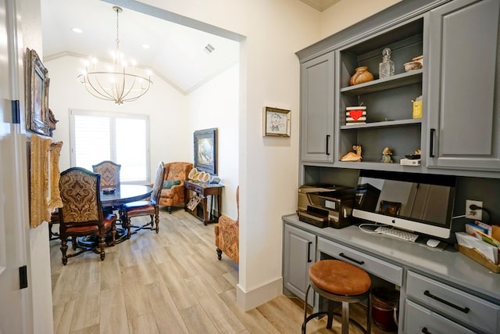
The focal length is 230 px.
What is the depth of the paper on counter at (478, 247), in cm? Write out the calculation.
Endpoints: (455, 233), (498, 257)
Physical size ~ 30.1 cm
Apparent size = sqrt((498 - 455)**2 + (257 - 233)**2) = 49 px
Depth = focal length * physical size / apparent size = 230 * 30.1 / 49 = 141.3 cm
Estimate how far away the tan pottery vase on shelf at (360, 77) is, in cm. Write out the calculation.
Endpoints: (349, 82), (373, 76)
Physical size ~ 22.1 cm
Apparent size = sqrt((373 - 349)**2 + (82 - 76)**2) = 25 px
Depth = focal length * physical size / apparent size = 230 * 22.1 / 25 = 203.3 cm
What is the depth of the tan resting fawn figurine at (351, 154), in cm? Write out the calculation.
Endpoints: (340, 158), (362, 158)
Physical size ~ 19.7 cm
Apparent size = 362 - 340 = 22 px
Depth = focal length * physical size / apparent size = 230 * 19.7 / 22 = 206.0 cm
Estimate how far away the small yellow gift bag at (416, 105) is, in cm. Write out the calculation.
Endpoints: (418, 95), (418, 118)
Physical size ~ 16.6 cm
Apparent size = 118 - 95 = 23 px
Depth = focal length * physical size / apparent size = 230 * 16.6 / 23 = 166.0 cm
